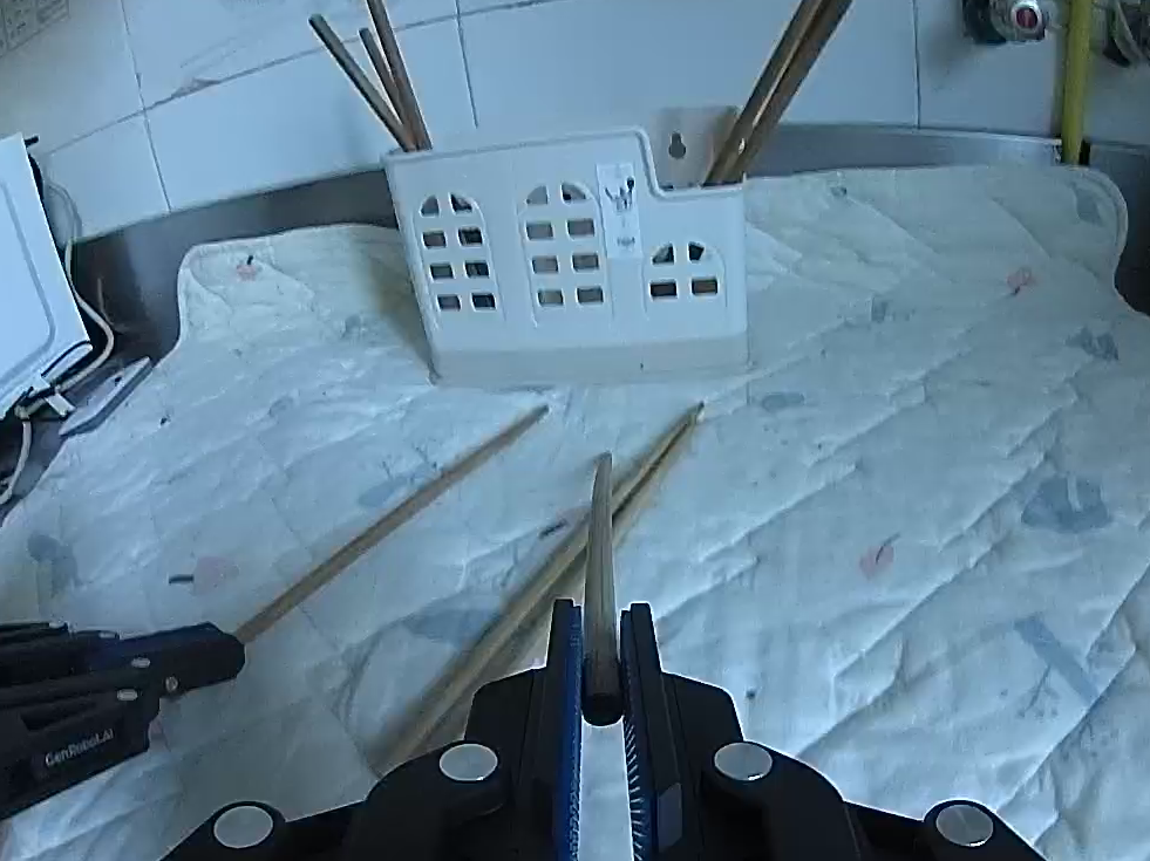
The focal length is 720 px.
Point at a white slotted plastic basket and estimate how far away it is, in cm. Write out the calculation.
Location: (557, 261)
Edge pixels: (411, 276), (743, 243)
Size in the image = sqrt((743 - 411)^2 + (276 - 243)^2) = 334 px
Actual size: about 18.6 cm
Distance = focal length * actual size / size in the image = 720 * 18.6 / 334 = 40.1 cm
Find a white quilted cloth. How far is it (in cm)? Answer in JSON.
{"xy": [967, 542], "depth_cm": 25.8}
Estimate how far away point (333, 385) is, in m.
0.448
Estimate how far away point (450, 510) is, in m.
0.324
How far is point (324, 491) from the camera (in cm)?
34.8
